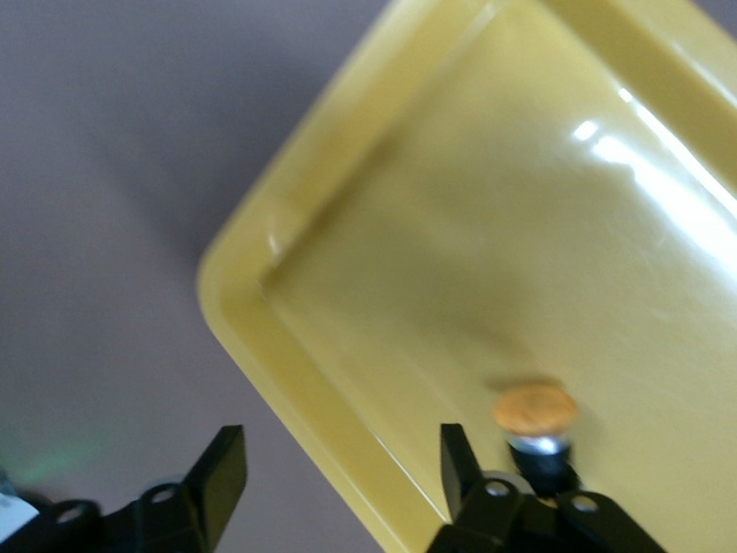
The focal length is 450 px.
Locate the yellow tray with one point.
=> (289, 347)
